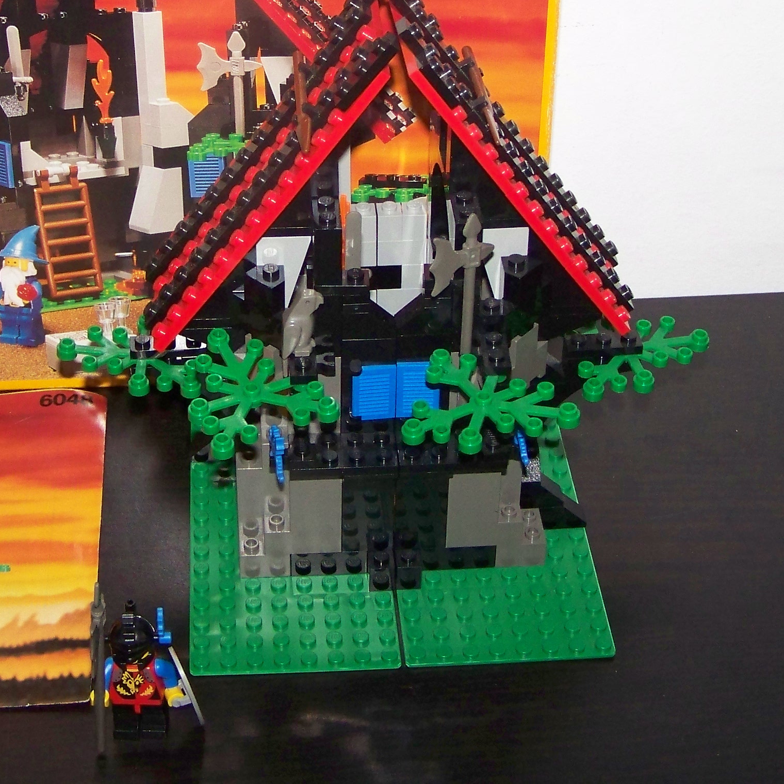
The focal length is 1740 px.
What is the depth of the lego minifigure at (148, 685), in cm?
48.1
